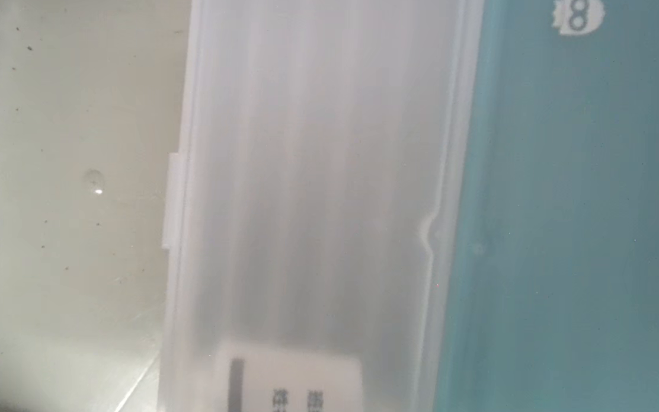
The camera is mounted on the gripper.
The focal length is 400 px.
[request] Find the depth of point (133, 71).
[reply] Approximately 12.1 centimetres.
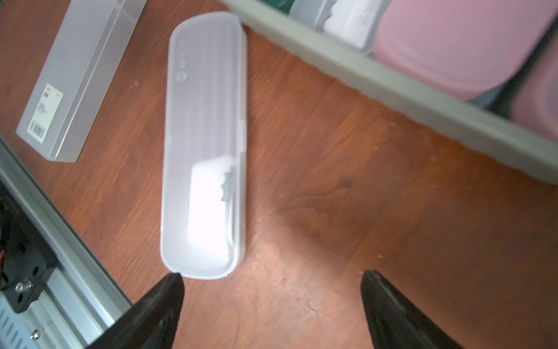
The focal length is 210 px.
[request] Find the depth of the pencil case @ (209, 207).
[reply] Approximately 17.9 centimetres.
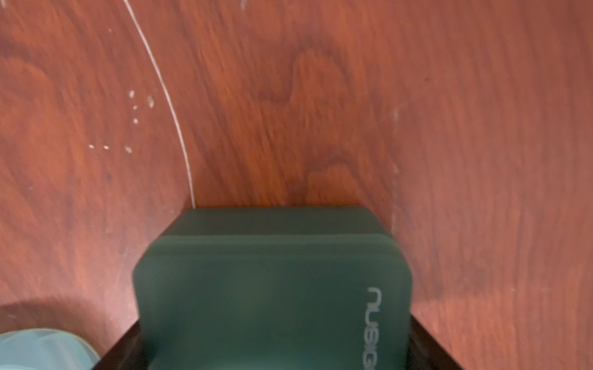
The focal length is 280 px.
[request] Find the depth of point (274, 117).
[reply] Approximately 8.4 centimetres.
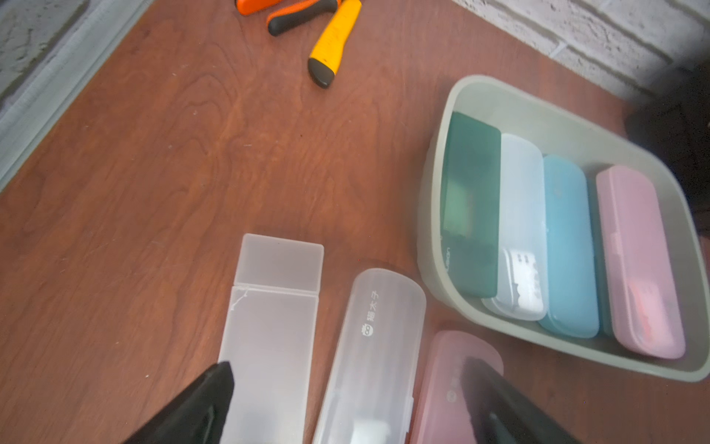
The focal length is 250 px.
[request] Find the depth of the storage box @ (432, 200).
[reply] Approximately 22.5 centimetres.
